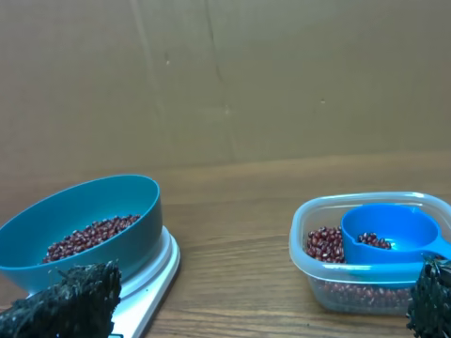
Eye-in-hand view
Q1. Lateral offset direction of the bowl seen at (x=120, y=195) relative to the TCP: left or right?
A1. left

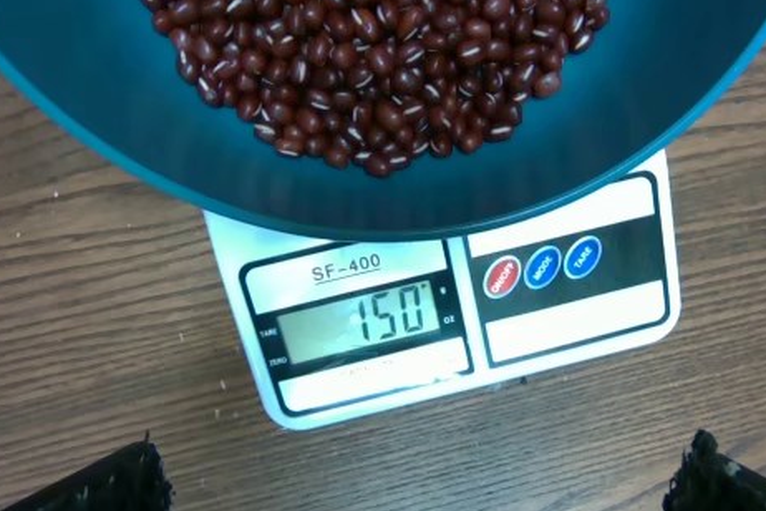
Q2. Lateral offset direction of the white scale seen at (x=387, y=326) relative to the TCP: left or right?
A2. left

